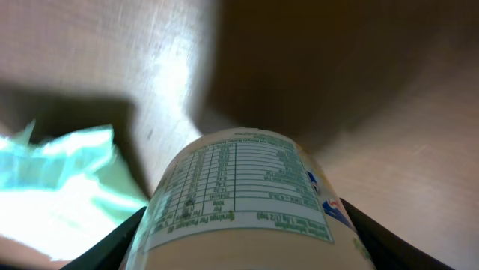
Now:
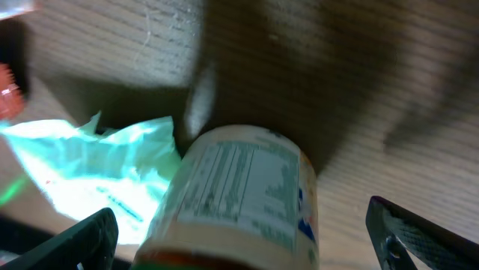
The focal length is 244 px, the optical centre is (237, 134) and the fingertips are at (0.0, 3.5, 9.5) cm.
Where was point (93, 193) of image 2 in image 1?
[29, 204]
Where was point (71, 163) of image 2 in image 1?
[2, 176]
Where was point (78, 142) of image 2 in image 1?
[8, 156]
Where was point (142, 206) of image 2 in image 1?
[87, 217]
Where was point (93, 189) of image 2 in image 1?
[29, 200]
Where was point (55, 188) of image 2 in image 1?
out of view
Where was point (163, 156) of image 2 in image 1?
[105, 163]
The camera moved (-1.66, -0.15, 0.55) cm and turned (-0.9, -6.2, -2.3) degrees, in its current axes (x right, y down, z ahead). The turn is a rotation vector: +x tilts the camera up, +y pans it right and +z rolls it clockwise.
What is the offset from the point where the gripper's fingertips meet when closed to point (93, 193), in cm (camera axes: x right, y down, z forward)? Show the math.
Match in image 1: (29, 204)
Lens distortion: small
Without the rotation = (29, 204) rotated by (0.9, 6.2, 2.3) degrees = (69, 187)
Disparity in x = 69 - 93 = -24 px
Pixels from centre = 69 - 237 = -168 px
Depth = (focal length × move right - pixels from centre × move ahead) / disparity = (244 × (-1.66) - (-168) × 0.55) / (-24) = (-405.04 - (-92.4)) / (-24) = -312.64 / (-24) = 13.0 cm
Right of the camera = (x - centre x) × depth / focal length = (93 - 237) × 13.0 / 244 = -7.7 cm
Down from the camera = (y - centre y) × depth / focal length = (193 - 134) × 13.0 / 244 = 3.1 cm
Offset = (right, down, depth) - fingertips = (-7.7, 3.1, 13.0) - (0.0, 3.5, 9.5) = (-7.7, -0.4, 3.5) cm
Between the fingers? no
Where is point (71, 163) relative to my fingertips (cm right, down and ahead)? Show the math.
Match in image 1: (2, 176)
Lens distortion: small
Without the rotation = (2, 176) rotated by (0.9, 6.2, 2.3) degrees = (47, 160)
Disparity in x = 47 - 71 = -24 px
Pixels from centre = 47 - 237 = -190 px
Depth = (focal length × move right - pixels from centre × move ahead) / disparity = (244 × (-1.66) - (-190) × 0.55) / (-24) = (-405.04 - (-104.5)) / (-24) = -300.54 / (-24) = 12.5 cm
Right of the camera = (x - centre x) × depth / focal length = (71 - 237) × 12.5 / 244 = -8.5 cm
Down from the camera = (y - centre y) × depth / focal length = (163 - 134) × 12.5 / 244 = 1.5 cm
Offset = (right, down, depth) - fingertips = (-8.5, 1.5, 12.5) - (0.0, 3.5, 9.5) = (-8.5, -2.0, 3.0) cm
Between the fingers? no
